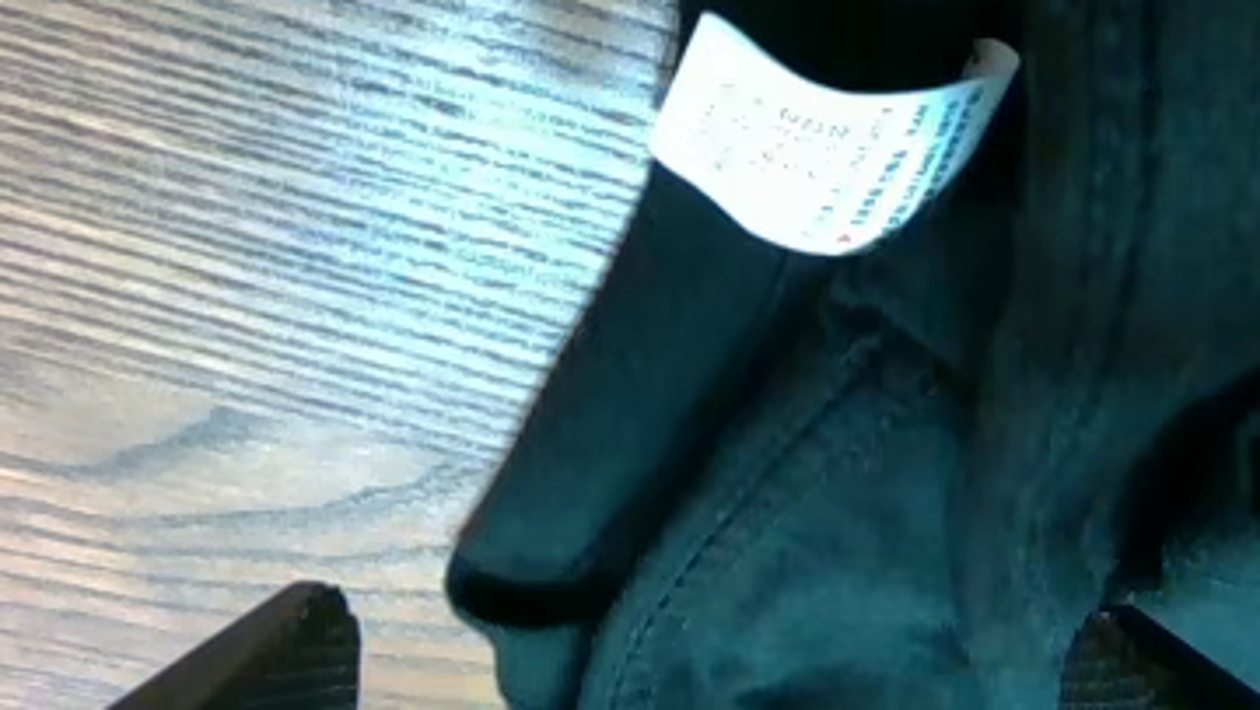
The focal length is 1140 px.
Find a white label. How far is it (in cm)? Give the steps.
Position in the image: (820, 159)
Opposite edges: (657, 125), (970, 153)
Size in pixels = √((970 − 657)² + (153 − 125)²) = 314 px
Actual size ≈ 3.1 cm
Depth = focal length × actual size / size in pixels = 1140 × 3.1 / 314 = 11.3 cm
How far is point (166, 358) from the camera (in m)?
0.147
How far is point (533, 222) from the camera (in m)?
0.130
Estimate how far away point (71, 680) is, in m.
0.197
